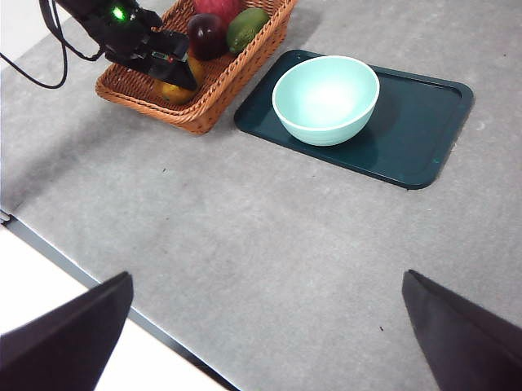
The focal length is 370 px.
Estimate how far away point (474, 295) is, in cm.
32.5
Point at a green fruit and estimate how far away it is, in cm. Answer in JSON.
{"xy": [250, 20], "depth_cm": 51.9}
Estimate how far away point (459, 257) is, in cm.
34.5
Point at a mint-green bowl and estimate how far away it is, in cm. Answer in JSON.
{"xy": [325, 97], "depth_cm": 46.8}
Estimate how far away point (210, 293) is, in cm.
37.5
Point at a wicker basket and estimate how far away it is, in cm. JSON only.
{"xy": [127, 87], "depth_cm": 53.8}
